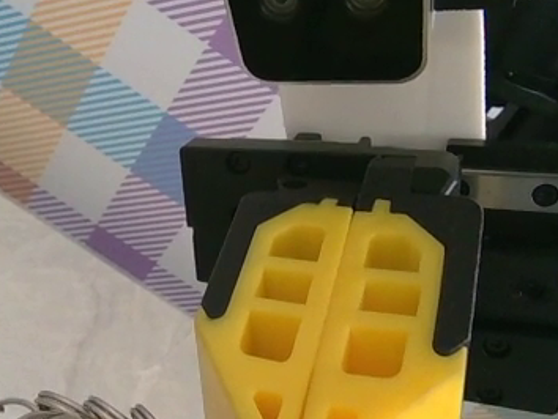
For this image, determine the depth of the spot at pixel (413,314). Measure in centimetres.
11.8 centimetres
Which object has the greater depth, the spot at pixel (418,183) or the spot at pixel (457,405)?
the spot at pixel (418,183)
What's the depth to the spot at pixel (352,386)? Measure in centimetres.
10.5 centimetres
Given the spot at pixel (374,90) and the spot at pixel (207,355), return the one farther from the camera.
the spot at pixel (374,90)
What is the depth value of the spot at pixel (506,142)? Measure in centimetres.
15.9 centimetres
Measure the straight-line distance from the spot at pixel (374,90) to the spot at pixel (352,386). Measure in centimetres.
8.1 centimetres
